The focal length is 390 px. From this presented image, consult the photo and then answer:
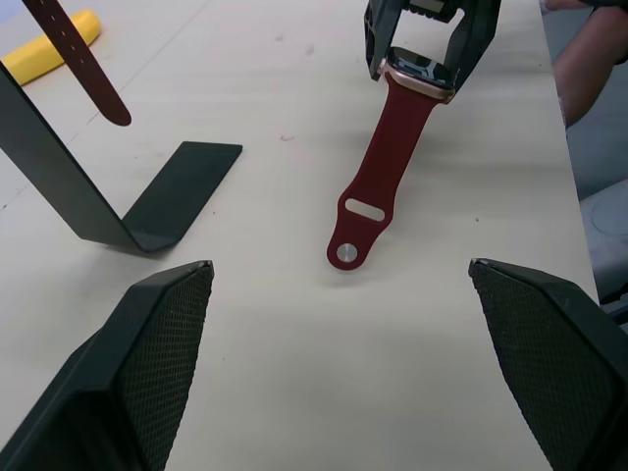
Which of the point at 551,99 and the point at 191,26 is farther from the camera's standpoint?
the point at 191,26

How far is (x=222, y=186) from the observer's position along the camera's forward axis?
28.9 centimetres

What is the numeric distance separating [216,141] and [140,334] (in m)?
0.281

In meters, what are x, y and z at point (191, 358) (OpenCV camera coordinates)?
(-0.027, 0.028, 0.087)

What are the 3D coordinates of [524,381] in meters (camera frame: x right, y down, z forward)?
(0.045, 0.030, 0.080)

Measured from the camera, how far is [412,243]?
0.732ft

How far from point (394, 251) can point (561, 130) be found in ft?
0.517

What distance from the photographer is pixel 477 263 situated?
0.333 ft

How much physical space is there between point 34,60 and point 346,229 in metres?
0.446

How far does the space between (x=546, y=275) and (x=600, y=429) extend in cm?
3.1

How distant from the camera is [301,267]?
0.226m

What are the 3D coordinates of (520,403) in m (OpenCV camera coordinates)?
(0.045, 0.036, 0.081)

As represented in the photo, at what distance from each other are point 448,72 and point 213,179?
17.9 centimetres

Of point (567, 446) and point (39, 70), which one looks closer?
point (567, 446)

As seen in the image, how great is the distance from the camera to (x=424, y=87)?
0.561ft

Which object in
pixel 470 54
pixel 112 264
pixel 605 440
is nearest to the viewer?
pixel 605 440

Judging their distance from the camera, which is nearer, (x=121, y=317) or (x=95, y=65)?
(x=121, y=317)

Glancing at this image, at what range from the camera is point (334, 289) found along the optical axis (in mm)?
213

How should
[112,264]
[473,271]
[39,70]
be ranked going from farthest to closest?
[39,70], [112,264], [473,271]

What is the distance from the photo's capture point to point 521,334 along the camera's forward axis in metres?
0.081

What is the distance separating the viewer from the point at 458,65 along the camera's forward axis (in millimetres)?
190

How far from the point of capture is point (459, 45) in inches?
7.56

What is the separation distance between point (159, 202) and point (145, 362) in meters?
0.239
